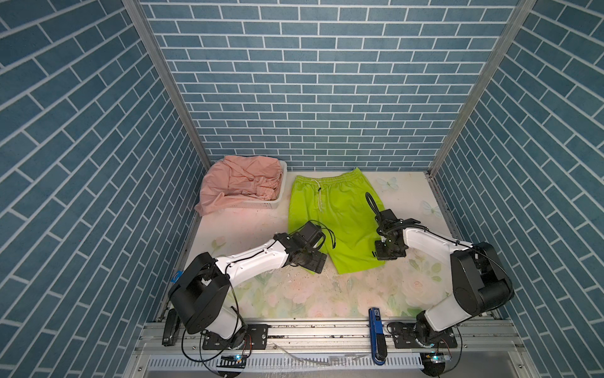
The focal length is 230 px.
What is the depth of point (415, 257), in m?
0.938
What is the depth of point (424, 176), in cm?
124.4
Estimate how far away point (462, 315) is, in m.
0.517
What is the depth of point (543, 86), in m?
0.675
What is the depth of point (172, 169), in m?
0.949
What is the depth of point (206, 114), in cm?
102.9
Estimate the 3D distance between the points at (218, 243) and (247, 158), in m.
0.435
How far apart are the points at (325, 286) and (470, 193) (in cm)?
72.4
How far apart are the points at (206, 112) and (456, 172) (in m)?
1.175
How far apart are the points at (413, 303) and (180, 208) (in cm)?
100.2
